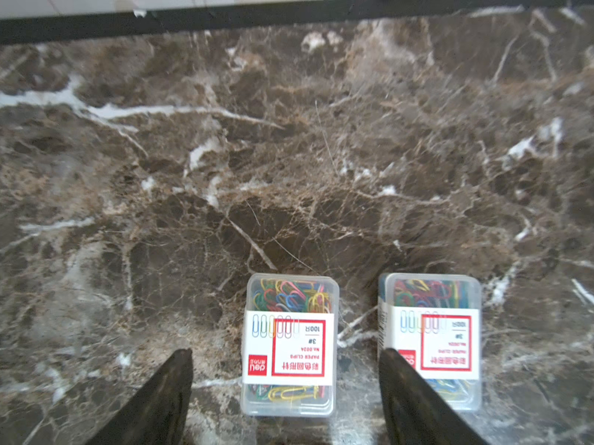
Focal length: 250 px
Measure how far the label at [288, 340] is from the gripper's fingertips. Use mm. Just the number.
40
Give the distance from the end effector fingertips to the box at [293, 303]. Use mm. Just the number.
42
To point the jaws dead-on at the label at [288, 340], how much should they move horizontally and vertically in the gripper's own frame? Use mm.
right: 2 and down: 25
